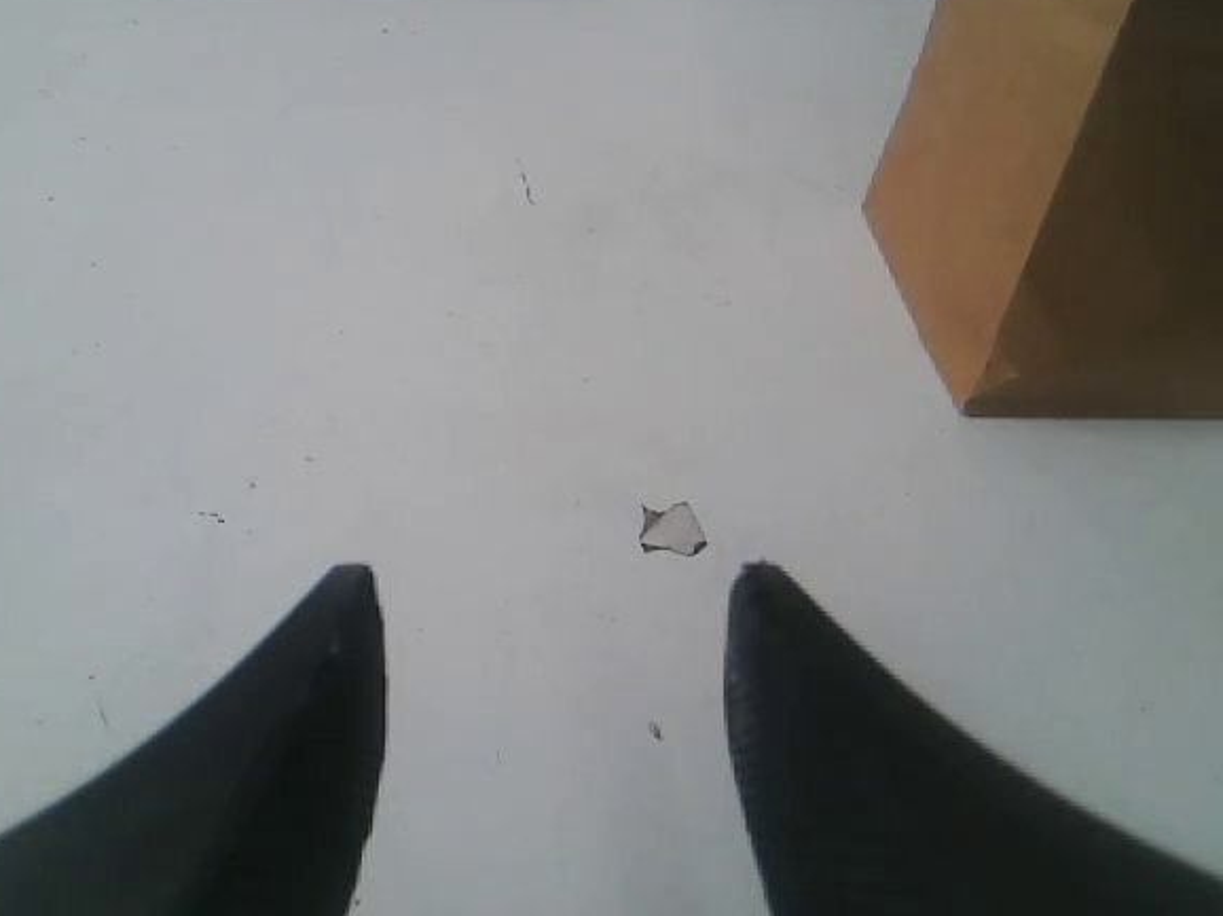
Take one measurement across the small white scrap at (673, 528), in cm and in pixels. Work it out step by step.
Actual size: about 1.9 cm
Endpoints: (642, 528), (701, 528)
Size in pixels = 701 - 642 = 59 px
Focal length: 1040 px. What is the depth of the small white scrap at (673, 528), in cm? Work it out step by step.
Distance from the camera = focal length * actual size / size in pixels = 1040 * 1.9 / 59 = 33.5 cm
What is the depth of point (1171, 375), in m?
0.386
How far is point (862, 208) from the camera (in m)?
0.507
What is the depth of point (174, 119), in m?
0.551
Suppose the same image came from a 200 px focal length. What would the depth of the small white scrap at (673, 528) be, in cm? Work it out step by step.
Distance from the camera = focal length * actual size / size in pixels = 200 * 1.9 / 59 = 6.4 cm
